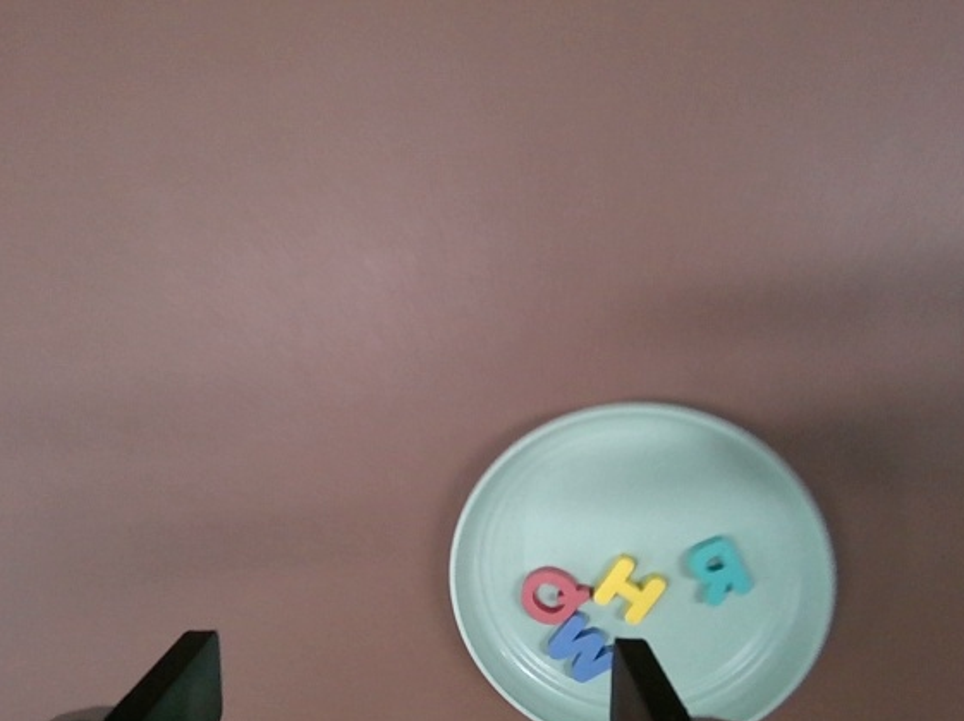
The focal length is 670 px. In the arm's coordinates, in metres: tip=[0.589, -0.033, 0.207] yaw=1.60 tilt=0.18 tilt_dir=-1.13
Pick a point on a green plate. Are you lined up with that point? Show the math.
Green plate: pixel (643, 481)
Where the gripper would land: (501, 474)
Error right in the picture ≈ 0.076 m
Error up in the picture ≈ -0.006 m
Picture right, in the arm's axes = (cos(yaw), sin(yaw)) = (cos(1.60), sin(1.60)) = (-0.029, 1.000)
Picture up, in the arm's axes = (-sin(yaw), cos(yaw)) = (-1.000, -0.029)
Move = error right * picture right + error up * picture up = 0.076 * (-0.029, 1.000) + (-0.006) * (-1.000, -0.029) = (0.004, 0.076) m
New position = tip + move = (0.589, -0.033) + (0.004, 0.076) = (0.593, 0.043) m
Length of the move = sqrt(0.004^2 + 0.076^2) = 0.076 m
Lined up (within 0.02 m)? 0.076 >= 0.02, so no
